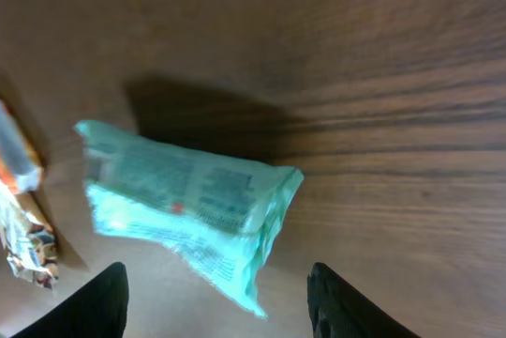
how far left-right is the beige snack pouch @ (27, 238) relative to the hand My estimate is 19.3 cm to the left.
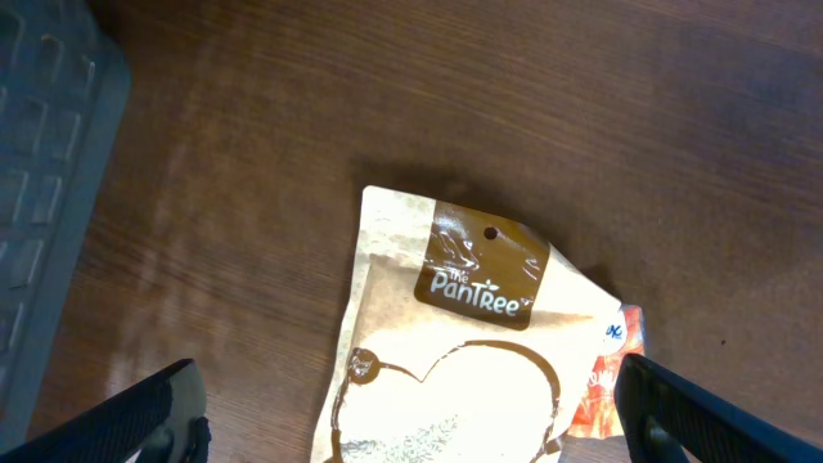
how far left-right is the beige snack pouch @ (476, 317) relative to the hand My estimate is 3.8 cm to the right.
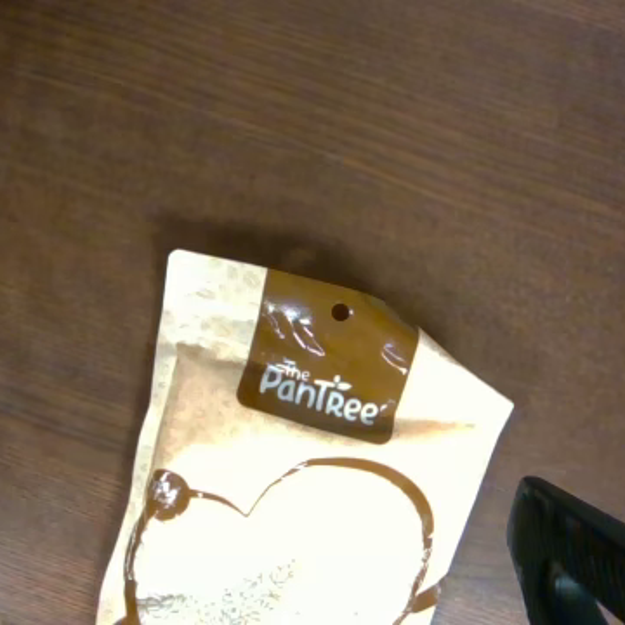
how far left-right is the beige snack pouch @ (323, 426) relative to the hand My estimate is 4.0 cm to the right.
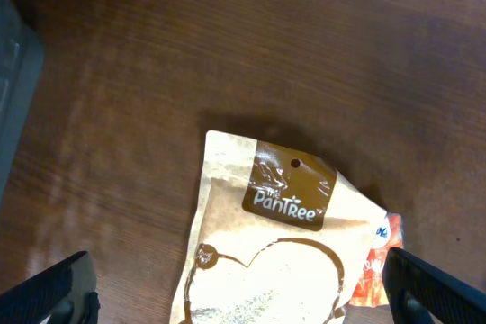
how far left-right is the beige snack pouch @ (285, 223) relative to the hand My estimate is 3.8 cm to the right.
